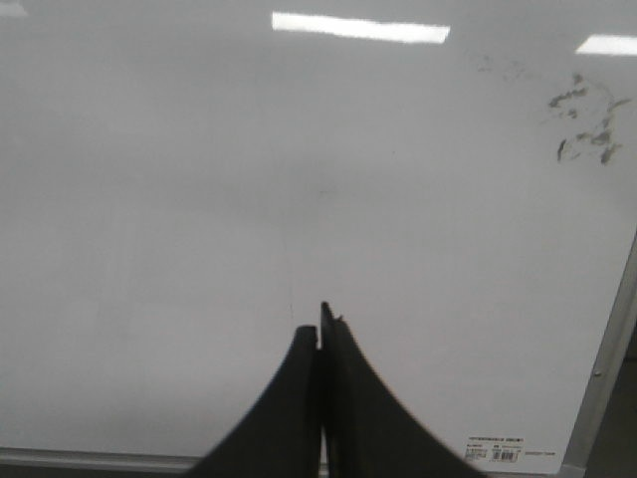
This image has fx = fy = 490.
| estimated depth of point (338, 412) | 0.08 m |
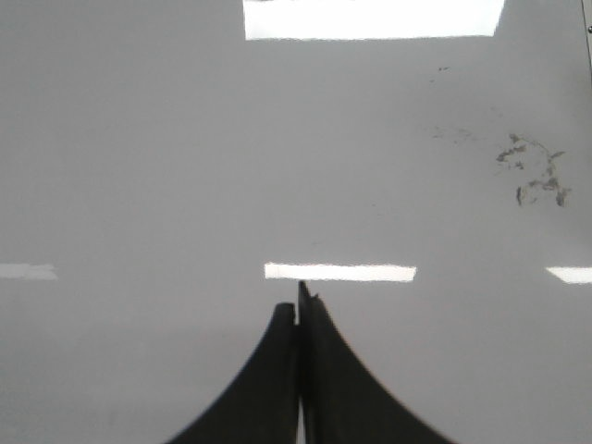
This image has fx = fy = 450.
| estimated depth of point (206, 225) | 0.35 m |
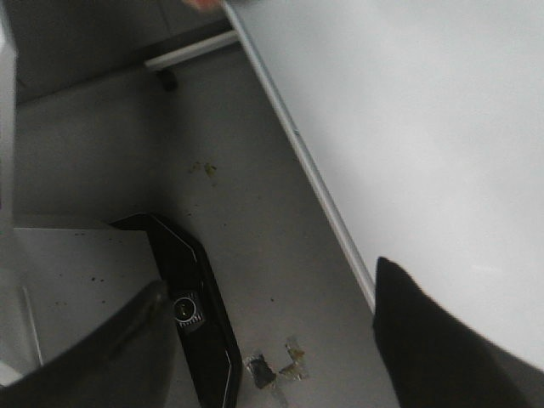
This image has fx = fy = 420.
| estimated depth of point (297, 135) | 0.46 m |
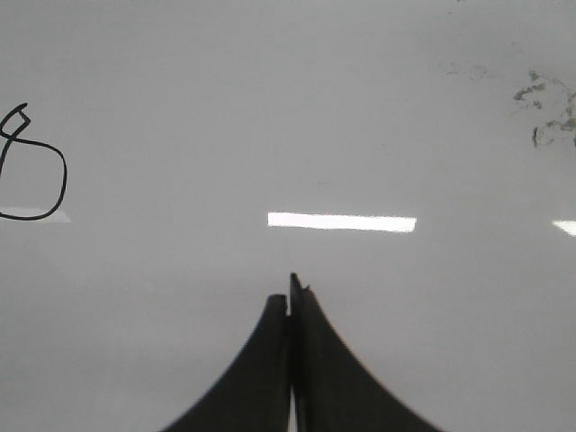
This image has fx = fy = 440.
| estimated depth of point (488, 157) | 0.33 m |
